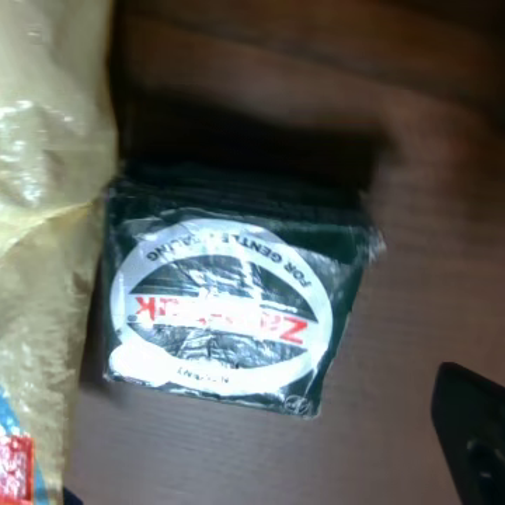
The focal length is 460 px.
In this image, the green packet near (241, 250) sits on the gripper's right.
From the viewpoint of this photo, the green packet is 10 cm away.
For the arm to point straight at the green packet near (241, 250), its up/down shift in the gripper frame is 3 cm up.
